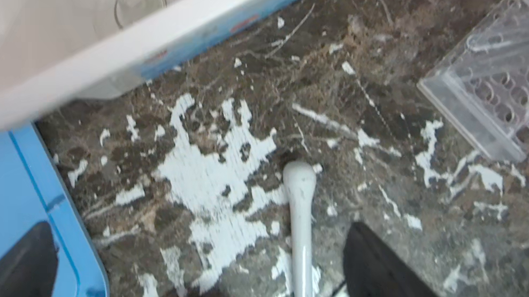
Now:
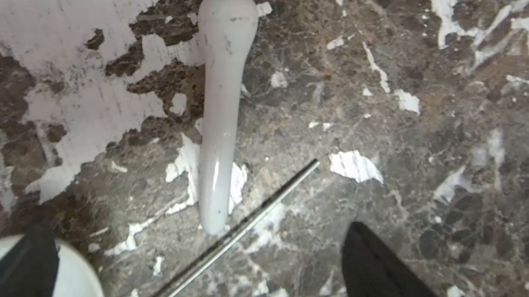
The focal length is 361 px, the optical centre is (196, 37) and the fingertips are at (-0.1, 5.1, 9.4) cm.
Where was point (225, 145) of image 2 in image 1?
[305, 253]
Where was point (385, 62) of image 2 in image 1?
[394, 197]
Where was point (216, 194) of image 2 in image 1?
[303, 287]
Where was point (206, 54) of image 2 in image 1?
[289, 198]
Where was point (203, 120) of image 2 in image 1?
[290, 238]
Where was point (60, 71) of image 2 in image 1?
[208, 210]
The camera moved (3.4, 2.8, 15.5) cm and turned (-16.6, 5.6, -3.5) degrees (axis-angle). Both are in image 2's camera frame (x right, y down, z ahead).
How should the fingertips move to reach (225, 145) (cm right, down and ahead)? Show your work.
Match in image 1: (305, 253)
Lens distortion: small, but non-square pixels can throw off triangulation
Estimated depth: about 15.1 cm
Right of the camera: about 1.2 cm
Down from the camera: about 4.2 cm
Offset = (right, down, depth) - fingertips = (1.2, 4.2, 15.1) - (-0.1, 5.1, 9.4) = (1.3, -0.9, 5.7) cm
Is that point where the fingertips would close? no
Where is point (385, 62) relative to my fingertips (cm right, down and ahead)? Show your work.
Match in image 1: (394, 197)
Lens distortion: small
Without the rotation = (394, 197) rotated by (16.6, -5.6, 3.5) degrees = (331, 88)
Disparity in x = 331 - 385 = -54 px
Pixels from centre = 331 - 196 = 135 px
Depth = (focal length * move right - pixels from centre * move ahead) / disparity = (361 * 3.4 - 135 * 15.5) / (-54) = (1227.4 - 2092.5) / (-54) = -865.1 / (-54) = 16.0 cm
Right of the camera = (x - centre x) * depth / focal length = (385 - 196) * 16.0 / 361 = 8.4 cm
Down from the camera = (y - centre y) * depth / focal length = (62 - 37) * 16.0 / 361 = 1.1 cm
Offset = (right, down, depth) - fingertips = (8.4, 1.1, 16.0) - (-0.1, 5.1, 9.4) = (8.5, -4.0, 6.6) cm
Is that point where the fingertips would close? no
